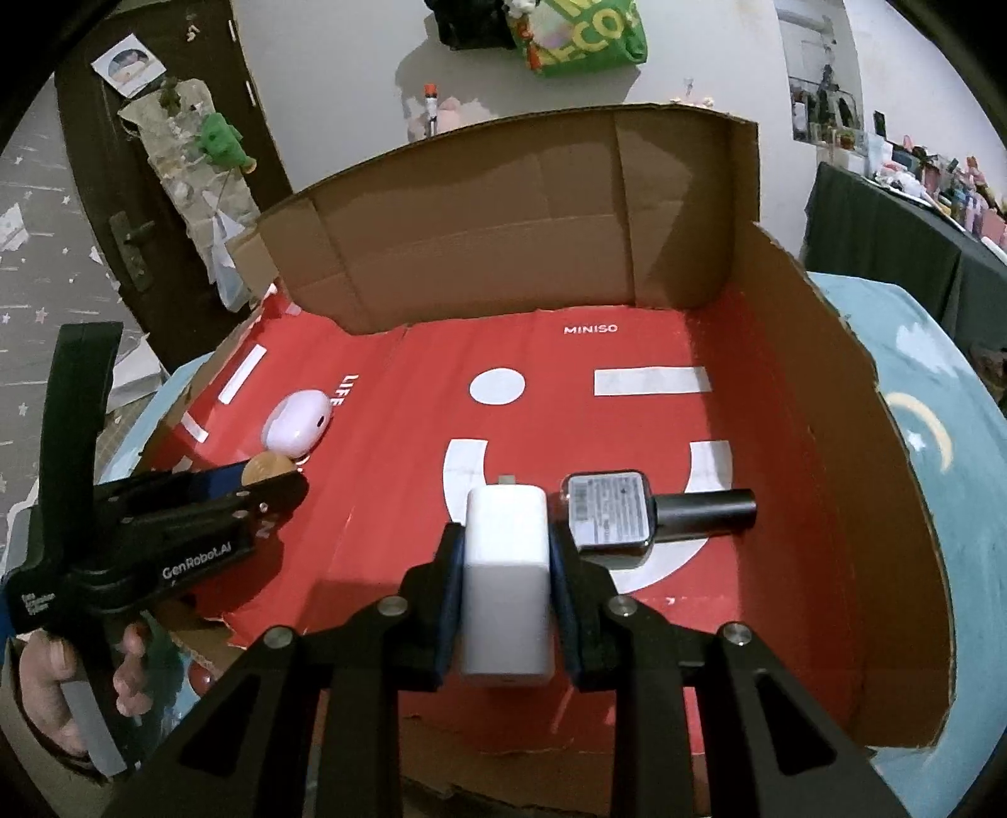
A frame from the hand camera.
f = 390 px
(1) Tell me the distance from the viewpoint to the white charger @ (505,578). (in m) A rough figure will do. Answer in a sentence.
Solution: The white charger @ (505,578) sits 0.10 metres from the camera.
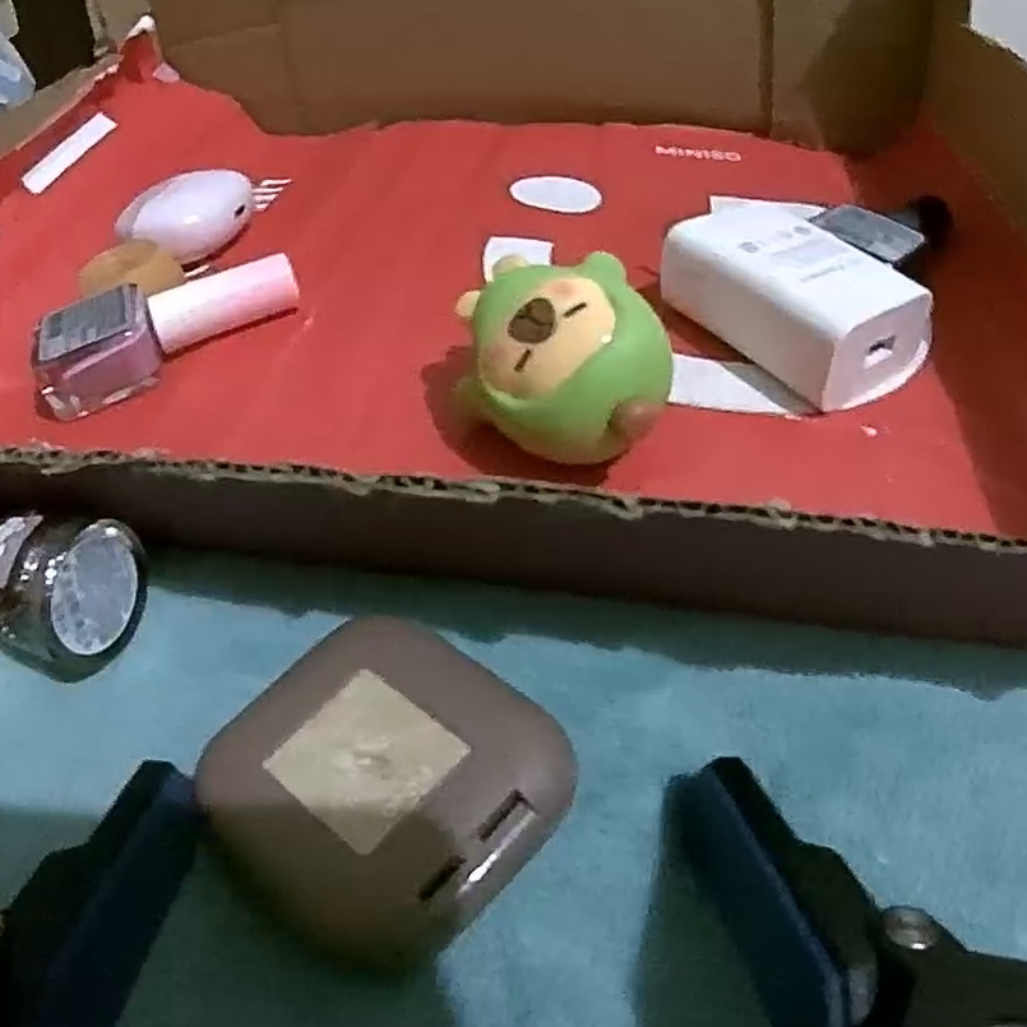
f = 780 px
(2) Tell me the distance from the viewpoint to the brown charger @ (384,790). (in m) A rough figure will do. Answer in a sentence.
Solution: The brown charger @ (384,790) sits 0.11 metres from the camera.
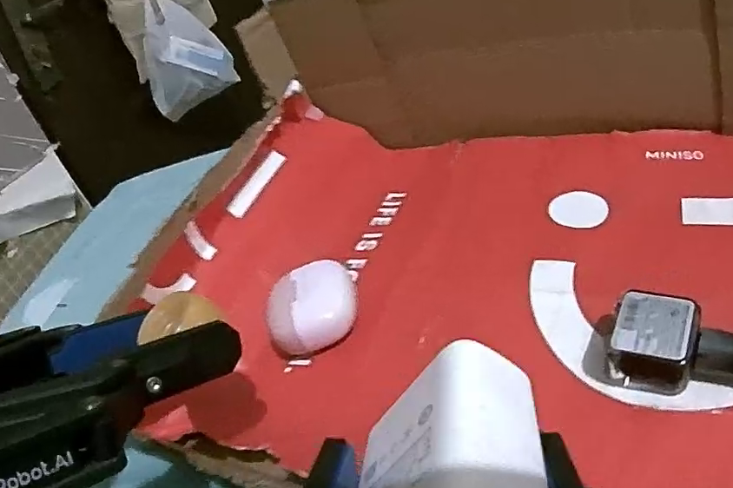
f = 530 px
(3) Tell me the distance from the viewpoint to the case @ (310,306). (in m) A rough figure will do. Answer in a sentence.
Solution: The case @ (310,306) sits 0.25 metres from the camera.
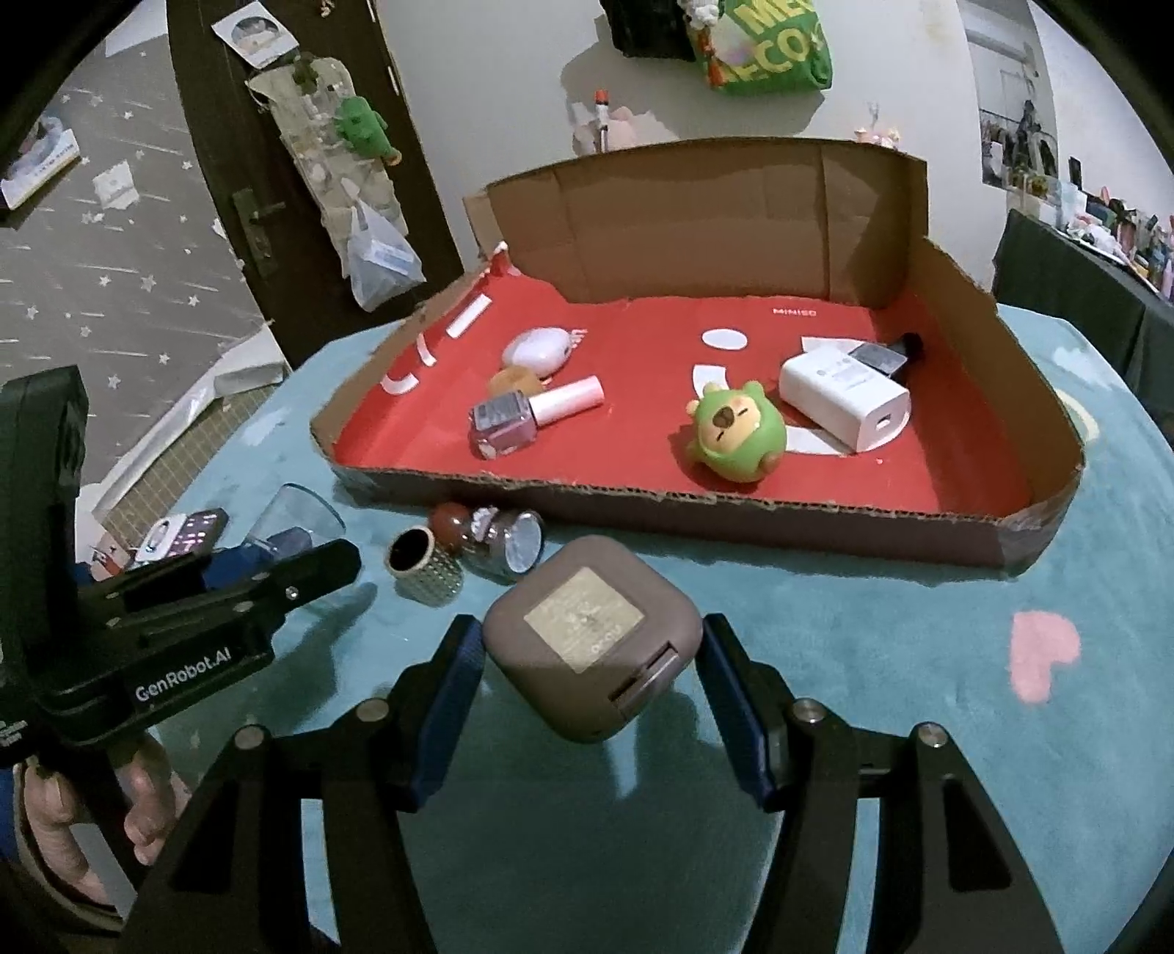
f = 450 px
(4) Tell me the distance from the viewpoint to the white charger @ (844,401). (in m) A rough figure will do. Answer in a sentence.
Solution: The white charger @ (844,401) sits 0.18 metres from the camera.
